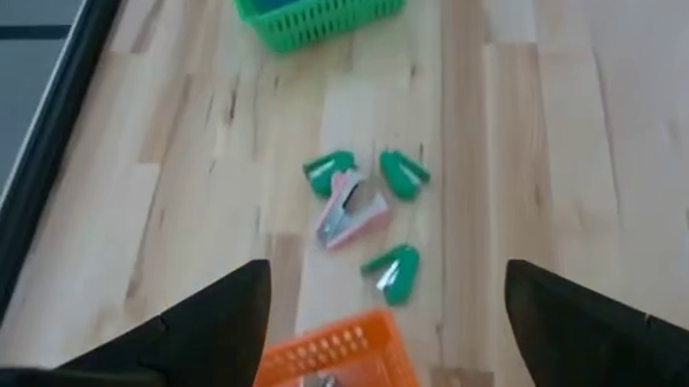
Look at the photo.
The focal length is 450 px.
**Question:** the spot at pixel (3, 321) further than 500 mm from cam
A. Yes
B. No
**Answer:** B

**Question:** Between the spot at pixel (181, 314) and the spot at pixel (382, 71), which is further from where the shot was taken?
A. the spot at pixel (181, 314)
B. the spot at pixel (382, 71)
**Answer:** B

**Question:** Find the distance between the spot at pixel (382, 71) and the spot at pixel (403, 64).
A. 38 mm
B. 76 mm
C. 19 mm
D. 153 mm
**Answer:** C

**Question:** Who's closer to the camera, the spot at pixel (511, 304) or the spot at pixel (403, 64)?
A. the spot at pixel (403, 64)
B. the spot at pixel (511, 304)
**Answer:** B

